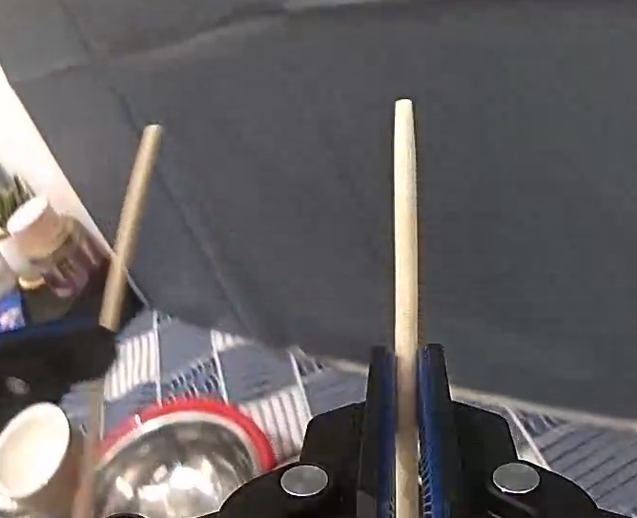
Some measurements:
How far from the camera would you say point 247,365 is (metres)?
0.560

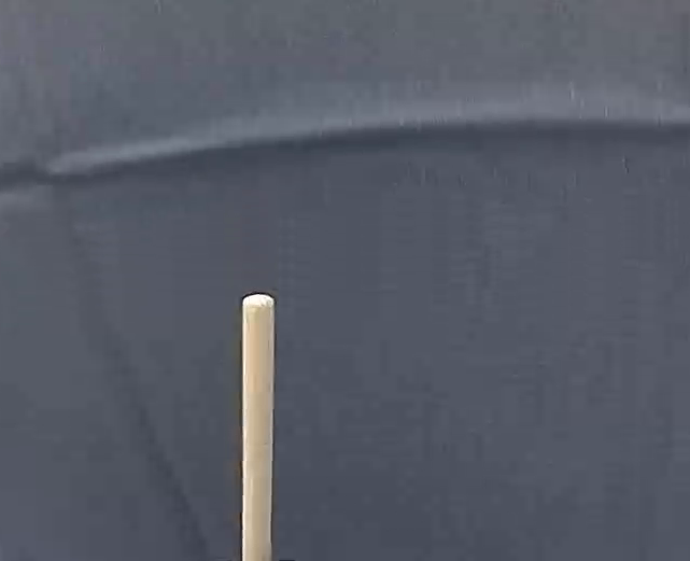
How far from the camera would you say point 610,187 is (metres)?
0.176

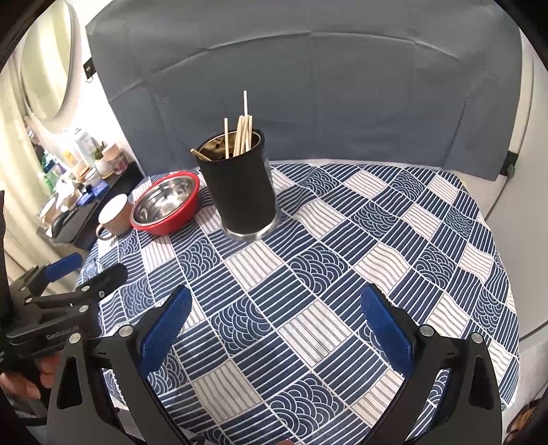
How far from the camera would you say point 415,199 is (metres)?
0.384

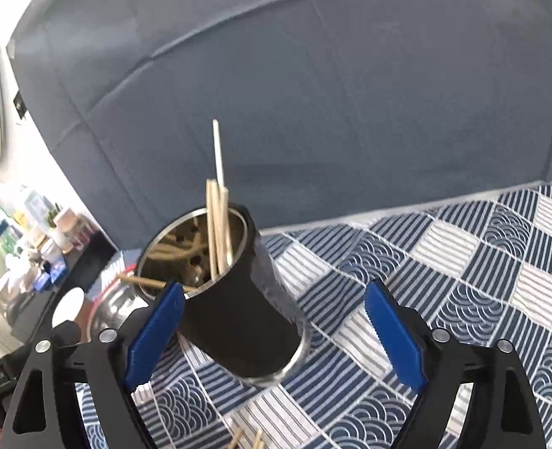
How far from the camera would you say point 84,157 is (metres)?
0.392

